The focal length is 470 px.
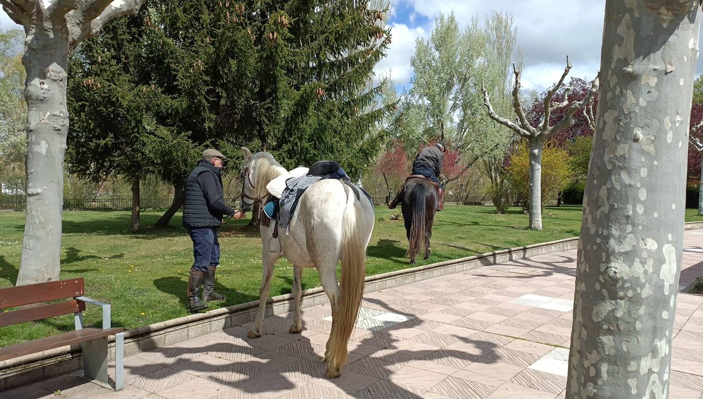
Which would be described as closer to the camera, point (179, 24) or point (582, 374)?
point (582, 374)

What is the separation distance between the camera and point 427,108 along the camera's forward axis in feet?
113

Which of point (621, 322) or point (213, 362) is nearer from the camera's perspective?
point (621, 322)

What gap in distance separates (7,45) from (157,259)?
117ft

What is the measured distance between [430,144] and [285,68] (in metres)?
17.4

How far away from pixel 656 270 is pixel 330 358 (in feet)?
9.81

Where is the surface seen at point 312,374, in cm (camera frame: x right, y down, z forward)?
(-36, 161, 432)

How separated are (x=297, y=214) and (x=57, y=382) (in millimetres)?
2578

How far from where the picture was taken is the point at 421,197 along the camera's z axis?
9.62 meters

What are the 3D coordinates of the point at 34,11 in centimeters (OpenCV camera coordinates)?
(-393, -233, 579)

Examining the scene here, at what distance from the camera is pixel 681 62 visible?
1837 mm

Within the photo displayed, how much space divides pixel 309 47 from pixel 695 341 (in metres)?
13.1

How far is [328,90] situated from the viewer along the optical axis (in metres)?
15.8

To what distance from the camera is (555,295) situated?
7609 millimetres

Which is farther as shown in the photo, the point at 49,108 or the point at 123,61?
the point at 123,61

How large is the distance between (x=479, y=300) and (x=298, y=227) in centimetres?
380

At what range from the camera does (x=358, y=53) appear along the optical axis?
51.7 ft

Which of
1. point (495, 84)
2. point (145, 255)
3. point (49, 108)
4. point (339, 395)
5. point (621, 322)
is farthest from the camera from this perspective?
point (495, 84)

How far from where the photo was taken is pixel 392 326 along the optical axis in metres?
5.84

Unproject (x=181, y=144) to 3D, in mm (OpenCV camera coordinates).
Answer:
(-4842, -1577, 13344)

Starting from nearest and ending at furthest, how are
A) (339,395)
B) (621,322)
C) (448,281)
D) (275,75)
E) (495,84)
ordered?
1. (621,322)
2. (339,395)
3. (448,281)
4. (275,75)
5. (495,84)

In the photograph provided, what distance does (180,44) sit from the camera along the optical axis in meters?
15.3

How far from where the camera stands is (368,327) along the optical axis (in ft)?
19.0
